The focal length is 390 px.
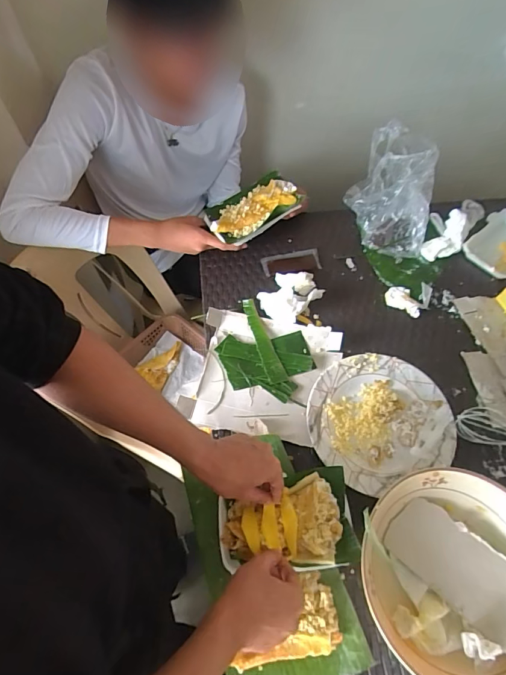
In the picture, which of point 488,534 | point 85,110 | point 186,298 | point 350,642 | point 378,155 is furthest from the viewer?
point 186,298

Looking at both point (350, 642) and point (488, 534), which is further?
point (488, 534)

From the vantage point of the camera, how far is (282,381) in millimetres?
644

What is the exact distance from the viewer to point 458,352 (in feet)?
2.162

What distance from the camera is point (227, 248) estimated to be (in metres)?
0.739

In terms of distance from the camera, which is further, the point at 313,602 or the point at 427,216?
the point at 427,216

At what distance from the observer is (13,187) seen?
26.57 inches

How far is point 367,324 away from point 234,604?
0.479m

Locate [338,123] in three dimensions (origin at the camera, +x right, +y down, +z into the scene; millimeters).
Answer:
(229, -572, 1033)

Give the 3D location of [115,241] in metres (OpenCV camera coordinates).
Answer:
(-0.264, -0.184, 0.744)

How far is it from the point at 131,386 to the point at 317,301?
412mm

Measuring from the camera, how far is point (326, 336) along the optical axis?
2.208 ft

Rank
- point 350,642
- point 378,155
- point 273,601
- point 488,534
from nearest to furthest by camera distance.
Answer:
point 273,601, point 350,642, point 488,534, point 378,155

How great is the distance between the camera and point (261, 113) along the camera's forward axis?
961 millimetres

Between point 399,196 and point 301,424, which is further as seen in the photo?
point 399,196

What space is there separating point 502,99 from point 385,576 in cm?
108.5

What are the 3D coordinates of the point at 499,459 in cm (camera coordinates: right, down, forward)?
(36.8, 18.2, 57.8)

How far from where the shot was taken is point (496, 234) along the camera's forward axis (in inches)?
30.35

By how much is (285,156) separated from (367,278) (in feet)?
1.884

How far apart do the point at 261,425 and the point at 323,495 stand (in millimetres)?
135

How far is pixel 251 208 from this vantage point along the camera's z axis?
0.752 m

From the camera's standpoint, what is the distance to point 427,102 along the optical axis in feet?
3.339

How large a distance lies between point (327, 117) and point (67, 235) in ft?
2.379
